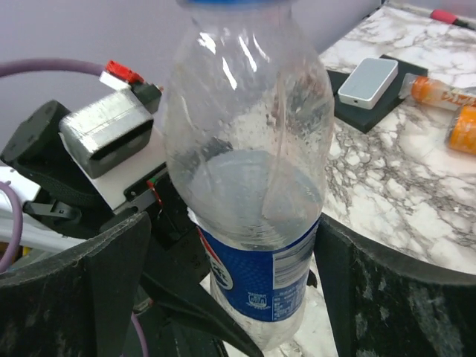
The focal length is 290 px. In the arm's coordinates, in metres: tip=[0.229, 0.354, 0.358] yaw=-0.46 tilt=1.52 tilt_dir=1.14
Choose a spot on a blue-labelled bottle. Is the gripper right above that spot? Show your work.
Blue-labelled bottle: pixel (250, 111)
Where the gripper would land: (228, 218)
Offset right in the picture ≈ 0.040 m
Offset up in the picture ≈ -0.010 m (as if seen from straight overhead; perspective puts the point's pixel above the landing spot)
Picture right, in the arm's axes = (cos(yaw), sin(yaw)) = (cos(-0.46), sin(-0.46)) = (0.896, -0.444)
Picture up, in the arm's axes = (-sin(yaw), cos(yaw)) = (0.444, 0.896)
Move = offset right × picture right + offset up × picture up = 0.040 × (0.896, -0.444) + (-0.010) × (0.444, 0.896) = (0.031, -0.027) m
Target = tip + move = (0.229, 0.354) + (0.031, -0.027) = (0.260, 0.327) m
Length of the move = √(0.031² + (-0.027)²) = 0.041 m
Lined up (within 0.02 m)? 0.041 ≥ 0.02, so no
